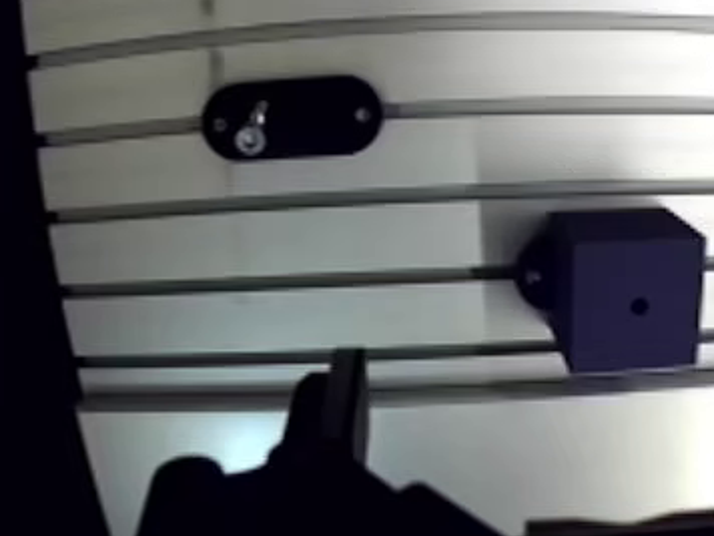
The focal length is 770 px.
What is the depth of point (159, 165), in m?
0.442
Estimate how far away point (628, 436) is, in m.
0.494
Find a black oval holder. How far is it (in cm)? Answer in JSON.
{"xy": [291, 119], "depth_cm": 42.5}
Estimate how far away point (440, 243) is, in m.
0.459
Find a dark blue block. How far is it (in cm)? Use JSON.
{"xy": [628, 284], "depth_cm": 39.6}
